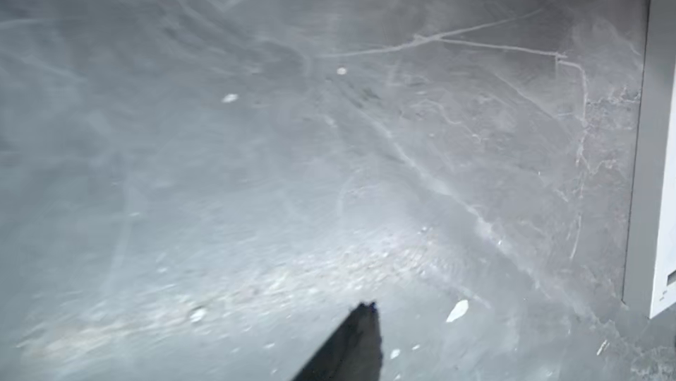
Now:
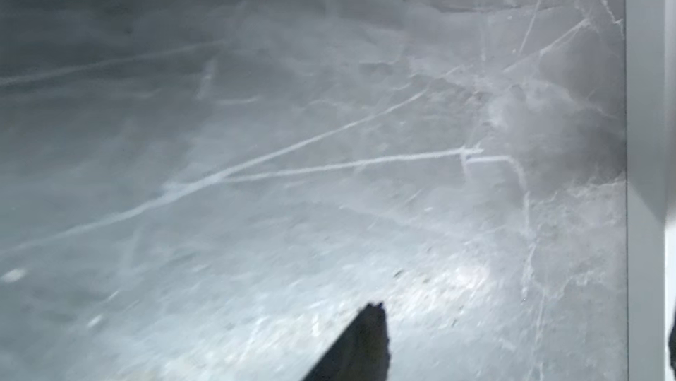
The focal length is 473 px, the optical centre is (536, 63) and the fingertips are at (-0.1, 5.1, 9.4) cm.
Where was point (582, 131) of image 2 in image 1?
[620, 58]
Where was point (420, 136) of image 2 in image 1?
[536, 38]
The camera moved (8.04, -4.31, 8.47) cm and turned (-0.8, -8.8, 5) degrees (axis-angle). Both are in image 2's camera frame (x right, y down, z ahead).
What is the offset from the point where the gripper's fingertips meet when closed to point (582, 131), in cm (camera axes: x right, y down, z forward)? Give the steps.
In image 1: (620, 58)
Lens distortion: small
With the camera's turn undone = (620, 58) rotated by (0.8, 8.8, -5) degrees = (697, 40)
Disparity in x = 697 - 582 = 115 px
Pixels from centre = 697 - 536 = 161 px
Depth = (focal length · move right - pixels from centre · move ahead) / disparity = (473 · 8.04 - 161 · 8.47) / 115 = (3802.92 - 1363.67) / 115 = 2439.25 / 115 = 21.2 cm
Right of the camera ≈ 2.1 cm
Down from the camera ≈ 2.8 cm
From the fingertips = (right, down, depth) - fingertips = (2.1, 2.8, 21.2) - (-0.1, 5.1, 9.4) = (2.2, -2.3, 11.8) cm
Would the fingertips close on that exact spot? no
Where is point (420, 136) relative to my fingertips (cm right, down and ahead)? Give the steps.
In image 1: (536, 38)
Lens distortion: small
With the camera's turn undone = (536, 38) rotated by (0.8, 8.8, -5) degrees = (607, 28)
Disparity in x = 607 - 420 = 187 px
Pixels from centre = 607 - 536 = 71 px
Depth = (focal length · move right - pixels from centre · move ahead) / disparity = (473 · 8.04 - 71 · 8.47) / 187 = (3802.92 - 601.37) / 187 = 3201.55 / 187 = 17.1 cm
Right of the camera = (x - centre x) · depth / focal length = (420 - 536) · 17.1 / 473 = -4.2 cm
Down from the camera = (y - centre y) · depth / focal length = (136 - 63) · 17.1 / 473 = 2.6 cm
From the fingertips = (right, down, depth) - fingertips = (-4.2, 2.6, 17.1) - (-0.1, 5.1, 9.4) = (-4.1, -2.5, 7.7) cm
Would the fingertips close on that exact spot? no
